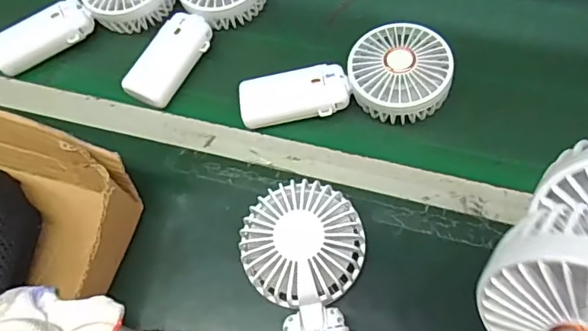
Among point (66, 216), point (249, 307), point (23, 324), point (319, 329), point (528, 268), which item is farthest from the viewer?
point (66, 216)

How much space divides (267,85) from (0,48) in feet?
0.859

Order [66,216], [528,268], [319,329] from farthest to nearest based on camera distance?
[66,216]
[319,329]
[528,268]

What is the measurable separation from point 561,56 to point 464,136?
0.432ft

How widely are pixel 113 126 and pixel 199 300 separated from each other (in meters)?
0.174

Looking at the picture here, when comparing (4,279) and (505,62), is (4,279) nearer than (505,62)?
Yes

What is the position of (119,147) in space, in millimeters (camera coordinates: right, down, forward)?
(-148, -17, 450)

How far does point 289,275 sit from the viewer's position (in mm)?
350

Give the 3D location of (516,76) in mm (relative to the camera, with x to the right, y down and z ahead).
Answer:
(203, -81, 451)

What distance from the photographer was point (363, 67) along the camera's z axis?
1.417 ft

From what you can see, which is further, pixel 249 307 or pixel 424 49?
pixel 424 49

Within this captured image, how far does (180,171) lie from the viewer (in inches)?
17.11

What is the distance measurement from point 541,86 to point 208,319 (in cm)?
34.2

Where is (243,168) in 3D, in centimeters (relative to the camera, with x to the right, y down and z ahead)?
(-4.1, 0.1, 43.1)

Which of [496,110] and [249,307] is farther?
[496,110]

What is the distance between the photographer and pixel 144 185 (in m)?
0.432

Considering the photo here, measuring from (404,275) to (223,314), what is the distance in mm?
135

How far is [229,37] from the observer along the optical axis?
508 mm

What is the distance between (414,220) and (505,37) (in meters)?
0.213

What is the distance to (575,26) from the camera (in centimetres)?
48.4

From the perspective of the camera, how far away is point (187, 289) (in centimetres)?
39.7

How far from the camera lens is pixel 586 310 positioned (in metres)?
0.190

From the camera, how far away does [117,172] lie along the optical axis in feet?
1.273
